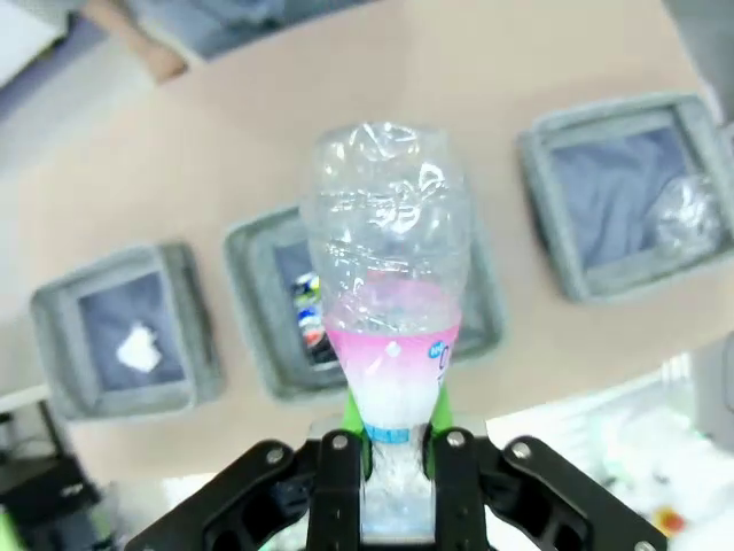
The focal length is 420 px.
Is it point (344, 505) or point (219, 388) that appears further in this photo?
point (219, 388)

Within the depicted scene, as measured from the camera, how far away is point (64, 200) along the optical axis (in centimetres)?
57.9

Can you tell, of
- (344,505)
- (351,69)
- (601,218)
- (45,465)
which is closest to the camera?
(344,505)

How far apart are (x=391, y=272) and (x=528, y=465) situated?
0.193 feet

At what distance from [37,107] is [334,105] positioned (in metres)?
2.08

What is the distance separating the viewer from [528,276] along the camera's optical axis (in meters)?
0.50

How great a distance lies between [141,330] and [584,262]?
604 millimetres

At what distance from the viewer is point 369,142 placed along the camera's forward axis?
0.324ft

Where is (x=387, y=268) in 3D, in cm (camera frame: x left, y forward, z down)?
(-0.5, 9.9, -0.4)

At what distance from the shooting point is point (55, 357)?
1.736ft

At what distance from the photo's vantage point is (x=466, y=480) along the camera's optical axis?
89mm

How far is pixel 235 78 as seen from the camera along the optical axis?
0.53 metres

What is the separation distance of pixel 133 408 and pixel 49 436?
162.7cm

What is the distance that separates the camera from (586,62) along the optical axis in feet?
1.54

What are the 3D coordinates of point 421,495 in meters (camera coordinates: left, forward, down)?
(-0.017, 0.115, 0.063)

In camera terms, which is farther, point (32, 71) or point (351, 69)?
point (32, 71)

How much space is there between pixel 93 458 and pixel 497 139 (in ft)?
2.71

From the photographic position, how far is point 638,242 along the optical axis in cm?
47.0

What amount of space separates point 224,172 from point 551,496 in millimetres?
553

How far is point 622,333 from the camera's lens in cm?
48.4

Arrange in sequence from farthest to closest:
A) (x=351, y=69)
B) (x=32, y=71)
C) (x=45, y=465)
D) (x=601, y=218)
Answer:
(x=32, y=71) > (x=45, y=465) > (x=351, y=69) > (x=601, y=218)

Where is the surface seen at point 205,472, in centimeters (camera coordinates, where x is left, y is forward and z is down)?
(24.2, 56.7, 28.2)

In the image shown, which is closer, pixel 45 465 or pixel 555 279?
pixel 555 279
